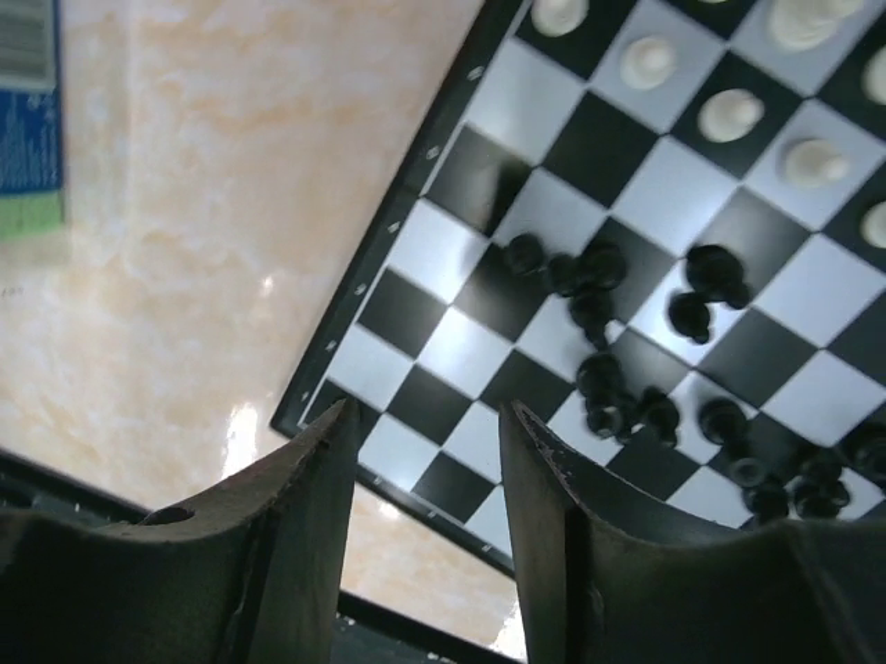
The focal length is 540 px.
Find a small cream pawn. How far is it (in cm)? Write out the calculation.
Location: (813, 165)
Endpoints: (817, 140), (817, 187)
Apparent size = 187 − 140 = 47 px
Real size ≈ 1.5 cm
Distance = focal length × real size / apparent size = 540 × 1.5 / 47 = 17.2 cm
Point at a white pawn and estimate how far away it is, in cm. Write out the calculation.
Location: (730, 114)
Endpoints: (711, 97), (747, 133)
Apparent size = √((747 − 711)² + (133 − 97)²) = 51 px
Real size ≈ 1.7 cm
Distance = focal length × real size / apparent size = 540 × 1.7 / 51 = 18.0 cm
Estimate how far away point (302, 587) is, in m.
0.081
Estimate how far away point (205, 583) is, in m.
0.050
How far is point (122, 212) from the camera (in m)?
0.263
